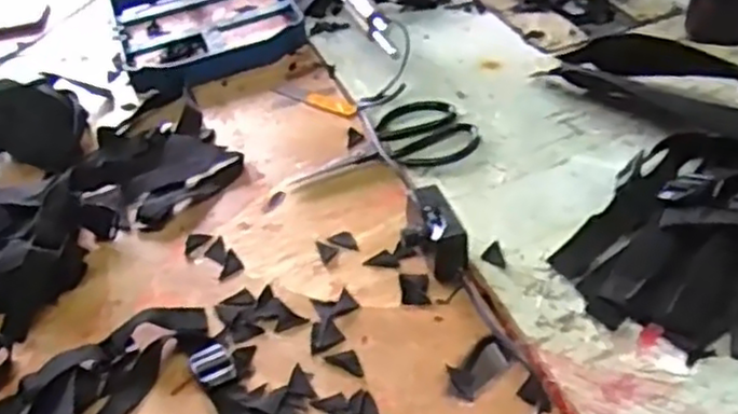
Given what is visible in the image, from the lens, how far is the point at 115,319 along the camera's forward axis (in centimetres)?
63.2

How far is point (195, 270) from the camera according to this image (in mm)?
663

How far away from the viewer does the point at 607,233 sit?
62.1 cm

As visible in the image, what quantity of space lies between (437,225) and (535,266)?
0.277 ft

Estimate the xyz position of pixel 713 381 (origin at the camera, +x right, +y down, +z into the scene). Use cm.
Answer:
(22.7, 11.6, 52.3)

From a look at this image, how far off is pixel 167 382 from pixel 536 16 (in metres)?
0.60

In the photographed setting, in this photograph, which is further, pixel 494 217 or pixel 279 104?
pixel 279 104

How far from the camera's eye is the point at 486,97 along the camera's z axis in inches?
31.16

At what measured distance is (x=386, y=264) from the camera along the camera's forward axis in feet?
2.09

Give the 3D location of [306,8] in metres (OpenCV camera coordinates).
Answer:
(-0.078, -0.246, 0.941)

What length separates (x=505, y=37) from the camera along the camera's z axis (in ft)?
2.87

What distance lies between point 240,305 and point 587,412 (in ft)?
0.91

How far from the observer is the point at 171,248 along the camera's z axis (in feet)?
2.27

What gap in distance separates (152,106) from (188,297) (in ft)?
0.94

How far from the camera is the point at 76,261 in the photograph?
661 mm

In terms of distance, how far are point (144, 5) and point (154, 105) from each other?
244mm

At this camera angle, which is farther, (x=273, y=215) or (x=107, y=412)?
(x=273, y=215)

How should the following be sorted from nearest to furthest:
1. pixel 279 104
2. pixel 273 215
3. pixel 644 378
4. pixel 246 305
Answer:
1. pixel 644 378
2. pixel 246 305
3. pixel 273 215
4. pixel 279 104

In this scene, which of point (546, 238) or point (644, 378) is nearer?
point (644, 378)

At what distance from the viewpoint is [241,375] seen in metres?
0.57

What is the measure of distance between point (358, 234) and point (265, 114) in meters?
0.22

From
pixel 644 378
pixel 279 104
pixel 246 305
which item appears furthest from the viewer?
pixel 279 104

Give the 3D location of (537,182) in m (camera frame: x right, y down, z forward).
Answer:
(0.150, -0.021, 0.694)
